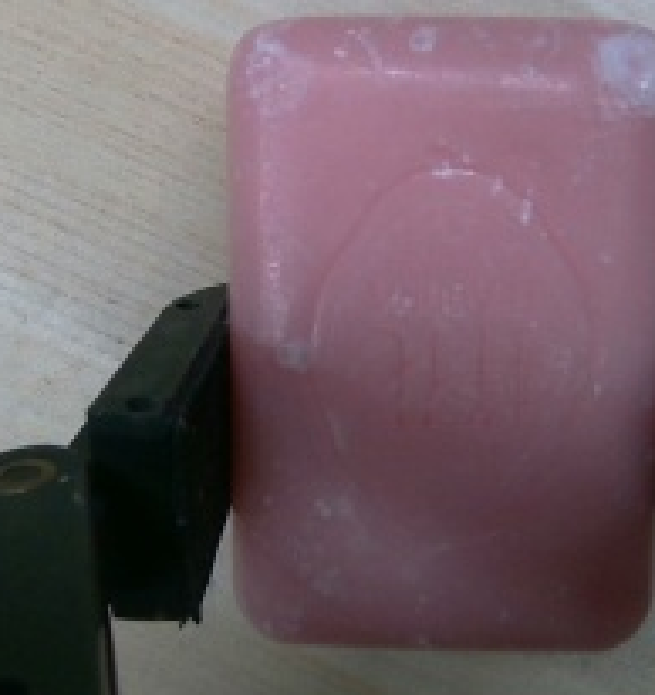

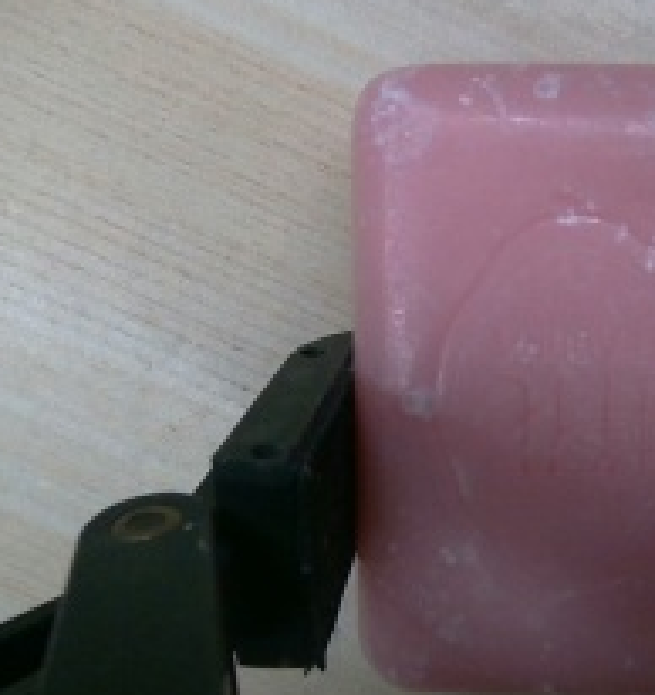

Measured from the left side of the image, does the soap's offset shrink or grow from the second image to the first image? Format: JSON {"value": "shrink"}
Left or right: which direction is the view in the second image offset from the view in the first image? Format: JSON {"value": "left"}
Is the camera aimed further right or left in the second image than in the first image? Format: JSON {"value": "left"}
